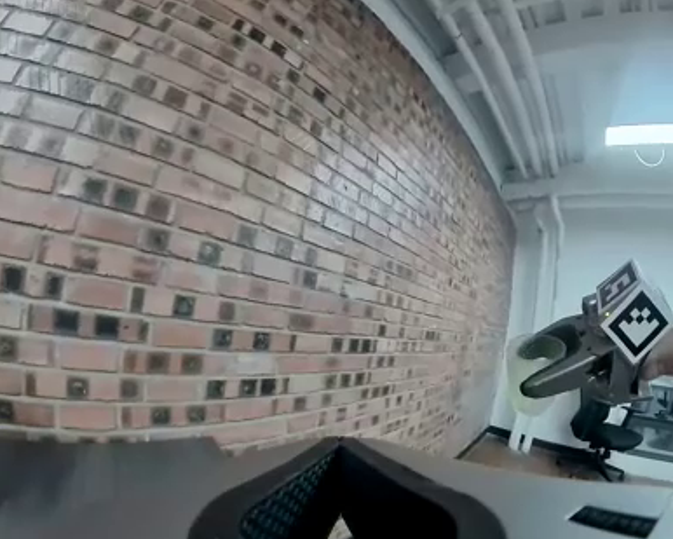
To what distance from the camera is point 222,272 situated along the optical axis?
560 mm

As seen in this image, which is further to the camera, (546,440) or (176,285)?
(546,440)

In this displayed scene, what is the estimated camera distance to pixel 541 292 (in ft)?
7.159

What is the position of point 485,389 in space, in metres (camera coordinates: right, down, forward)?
(1.399, 1.102, 2.087)

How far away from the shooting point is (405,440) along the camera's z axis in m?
1.110

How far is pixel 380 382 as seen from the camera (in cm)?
95.3

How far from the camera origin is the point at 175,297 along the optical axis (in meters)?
0.490

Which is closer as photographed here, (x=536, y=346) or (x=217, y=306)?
(x=536, y=346)

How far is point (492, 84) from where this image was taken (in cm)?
135.9

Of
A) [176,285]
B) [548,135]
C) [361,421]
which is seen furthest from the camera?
[548,135]

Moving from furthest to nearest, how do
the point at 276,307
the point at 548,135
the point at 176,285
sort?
1. the point at 548,135
2. the point at 276,307
3. the point at 176,285

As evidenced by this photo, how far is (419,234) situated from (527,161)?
165.2cm

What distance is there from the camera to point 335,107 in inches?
30.94

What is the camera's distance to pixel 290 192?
2.231 feet

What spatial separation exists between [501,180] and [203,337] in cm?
264.9

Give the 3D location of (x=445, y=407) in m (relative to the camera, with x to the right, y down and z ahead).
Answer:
(0.683, 0.851, 1.424)

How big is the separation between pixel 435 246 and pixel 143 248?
3.800 ft

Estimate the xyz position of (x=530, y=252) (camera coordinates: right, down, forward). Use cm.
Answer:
(218.9, -24.6, 257.6)

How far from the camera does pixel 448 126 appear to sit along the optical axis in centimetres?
138.5

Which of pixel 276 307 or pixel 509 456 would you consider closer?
pixel 276 307

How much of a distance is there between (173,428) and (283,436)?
1.020 ft

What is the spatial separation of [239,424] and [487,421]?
2.857 m

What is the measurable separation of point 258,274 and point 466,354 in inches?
62.09
